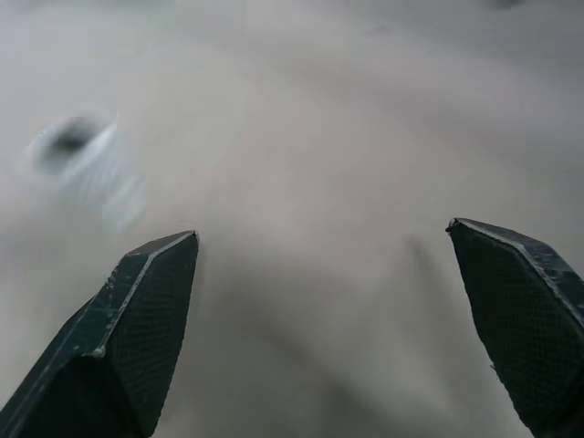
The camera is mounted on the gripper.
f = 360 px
So which is further, the coupler seen at (88, 165) or the spot at pixel (289, 414)? Use a full sentence. Of the two, the coupler seen at (88, 165) and the spot at pixel (289, 414), the farther is the coupler seen at (88, 165).
Is the spot at pixel (301, 398) nearer the camera than the spot at pixel (119, 292), or is it the reverse? Use a full sentence. Looking at the spot at pixel (301, 398) and the spot at pixel (119, 292), the camera sits closer to the spot at pixel (119, 292).
What is the distance between the camera and the spot at pixel (356, 417) in inches? Use a full sentence. The camera is separated from the spot at pixel (356, 417) by 3.5 inches.
What is the distance between the spot at pixel (119, 292) and the coupler seen at (88, 165), measured point to point in inches? Reply in plain English. Straight-line distance, the spot at pixel (119, 292) to the coupler seen at (88, 165): 3.4 inches.
How far is the spot at pixel (225, 221) from me, looking through this camera in inches? Use a full sentence. The camera sees the spot at pixel (225, 221) at a depth of 4.8 inches.
Let me check the distance from the spot at pixel (301, 398) to the spot at pixel (282, 247). In inches, please. Use a full sentence. Between the spot at pixel (301, 398) and the spot at pixel (282, 247), the distance is 1.8 inches.
